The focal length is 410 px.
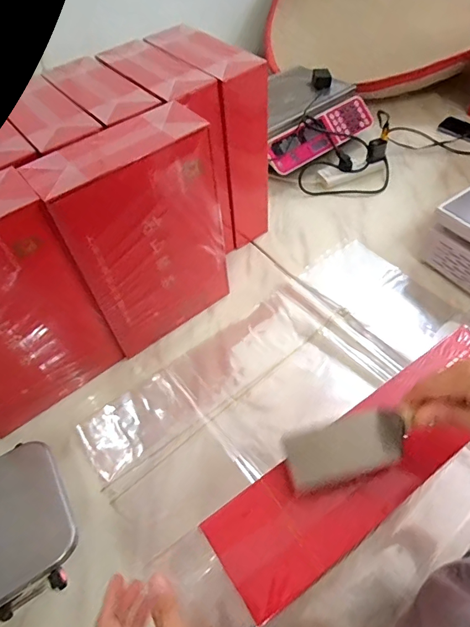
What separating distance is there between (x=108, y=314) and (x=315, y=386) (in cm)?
36.3

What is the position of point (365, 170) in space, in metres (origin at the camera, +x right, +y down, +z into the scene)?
(0.318, -0.351, 1.011)

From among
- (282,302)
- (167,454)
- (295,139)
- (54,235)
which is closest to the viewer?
(54,235)

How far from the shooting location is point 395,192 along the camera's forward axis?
99.1cm

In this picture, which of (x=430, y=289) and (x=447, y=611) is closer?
(x=447, y=611)

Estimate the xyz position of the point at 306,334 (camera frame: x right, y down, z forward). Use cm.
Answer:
(13.1, 3.8, 76.0)

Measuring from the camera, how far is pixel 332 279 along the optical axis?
81.7cm

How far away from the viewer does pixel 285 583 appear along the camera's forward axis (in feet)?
1.117

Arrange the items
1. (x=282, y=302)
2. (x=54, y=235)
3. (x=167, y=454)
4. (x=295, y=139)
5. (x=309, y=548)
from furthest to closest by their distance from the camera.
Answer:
1. (x=295, y=139)
2. (x=282, y=302)
3. (x=167, y=454)
4. (x=54, y=235)
5. (x=309, y=548)

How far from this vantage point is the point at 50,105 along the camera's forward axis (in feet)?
2.028

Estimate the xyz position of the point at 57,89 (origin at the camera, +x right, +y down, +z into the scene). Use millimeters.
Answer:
(-278, -351, 648)

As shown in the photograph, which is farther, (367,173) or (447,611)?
(367,173)

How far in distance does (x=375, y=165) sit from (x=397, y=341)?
50.4 centimetres

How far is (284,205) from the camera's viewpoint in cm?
94.8

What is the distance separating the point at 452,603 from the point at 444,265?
1.958 ft

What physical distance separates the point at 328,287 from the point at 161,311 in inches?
12.74

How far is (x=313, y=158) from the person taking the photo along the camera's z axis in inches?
40.08

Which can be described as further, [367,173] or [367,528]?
[367,173]

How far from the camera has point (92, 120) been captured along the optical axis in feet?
1.884

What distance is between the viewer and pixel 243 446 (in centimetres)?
65.1

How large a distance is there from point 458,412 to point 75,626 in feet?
1.745

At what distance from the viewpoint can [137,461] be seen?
25.65 inches

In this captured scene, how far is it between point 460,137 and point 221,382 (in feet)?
3.073
